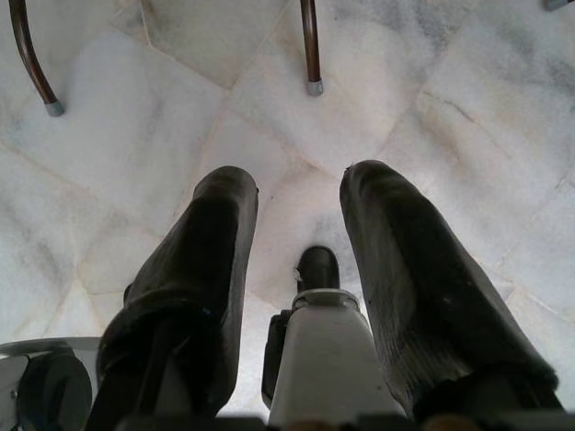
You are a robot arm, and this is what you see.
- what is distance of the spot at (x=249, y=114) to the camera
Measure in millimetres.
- 646 mm.
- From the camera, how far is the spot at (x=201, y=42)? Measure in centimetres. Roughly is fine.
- Approximately 65 cm.
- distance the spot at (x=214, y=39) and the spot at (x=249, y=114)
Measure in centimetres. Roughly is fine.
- Close to 15 cm.
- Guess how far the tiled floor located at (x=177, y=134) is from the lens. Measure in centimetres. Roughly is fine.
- The camera is 65 cm from the tiled floor located at (x=177, y=134).
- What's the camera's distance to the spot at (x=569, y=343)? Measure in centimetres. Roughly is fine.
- 64 cm, roughly.
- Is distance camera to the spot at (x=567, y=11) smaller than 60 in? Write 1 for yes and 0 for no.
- 1
